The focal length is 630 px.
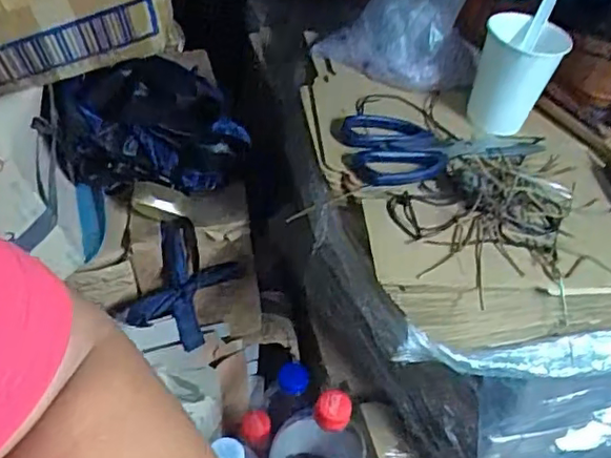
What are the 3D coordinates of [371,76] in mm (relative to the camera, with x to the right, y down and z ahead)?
(62, -144, 594)

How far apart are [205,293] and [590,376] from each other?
34.5 centimetres

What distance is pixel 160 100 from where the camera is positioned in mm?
532

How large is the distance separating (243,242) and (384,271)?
179 mm

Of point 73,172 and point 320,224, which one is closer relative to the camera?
point 320,224

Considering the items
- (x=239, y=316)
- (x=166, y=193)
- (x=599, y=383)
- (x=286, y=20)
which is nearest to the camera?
(x=599, y=383)

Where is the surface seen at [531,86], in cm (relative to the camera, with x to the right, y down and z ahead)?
(18.9, -11.9, 52.6)

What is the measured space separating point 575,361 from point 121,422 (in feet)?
1.094

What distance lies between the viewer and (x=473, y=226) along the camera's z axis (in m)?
0.461

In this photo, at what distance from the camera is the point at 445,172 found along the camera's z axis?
0.493 m

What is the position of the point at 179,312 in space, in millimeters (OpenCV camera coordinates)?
(-118, 78, 589)

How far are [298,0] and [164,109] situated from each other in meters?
0.329

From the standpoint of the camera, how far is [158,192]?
0.568 m

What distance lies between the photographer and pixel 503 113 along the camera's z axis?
21.36 inches

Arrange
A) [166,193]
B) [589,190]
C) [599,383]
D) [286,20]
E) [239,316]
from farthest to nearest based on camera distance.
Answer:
1. [286,20]
2. [239,316]
3. [166,193]
4. [589,190]
5. [599,383]

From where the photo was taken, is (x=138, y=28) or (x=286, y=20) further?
(x=286, y=20)

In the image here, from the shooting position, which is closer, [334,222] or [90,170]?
[334,222]

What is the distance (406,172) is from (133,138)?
0.804ft

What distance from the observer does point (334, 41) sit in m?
0.606

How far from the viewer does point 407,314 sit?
0.421m

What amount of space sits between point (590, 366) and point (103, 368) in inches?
13.58

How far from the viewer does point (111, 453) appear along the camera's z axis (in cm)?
22.2

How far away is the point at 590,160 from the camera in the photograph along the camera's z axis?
0.545 m
